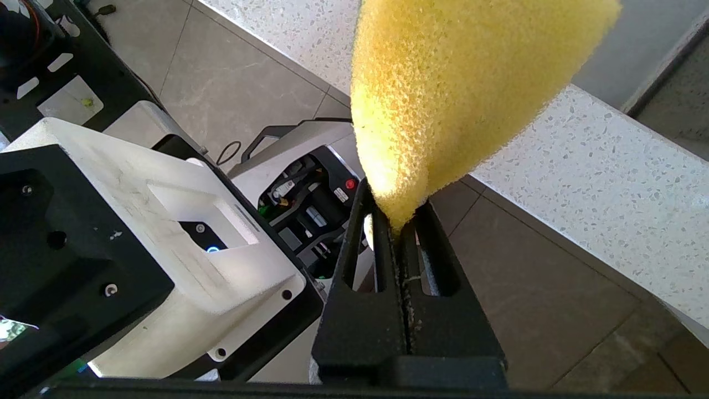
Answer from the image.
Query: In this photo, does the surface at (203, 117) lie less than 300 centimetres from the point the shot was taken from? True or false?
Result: True.
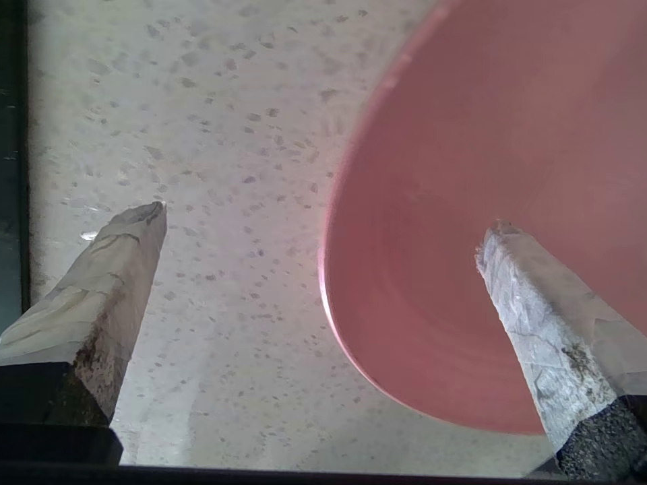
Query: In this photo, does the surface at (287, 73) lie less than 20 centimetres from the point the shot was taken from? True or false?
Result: True.
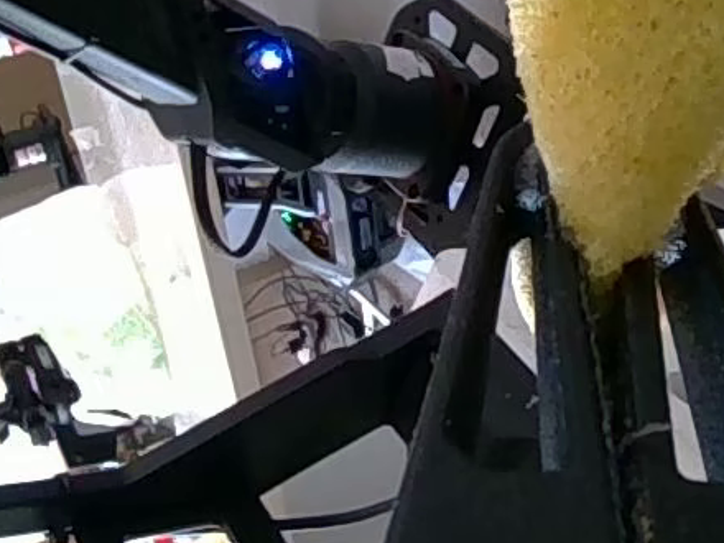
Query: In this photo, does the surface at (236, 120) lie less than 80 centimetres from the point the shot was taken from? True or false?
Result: True.
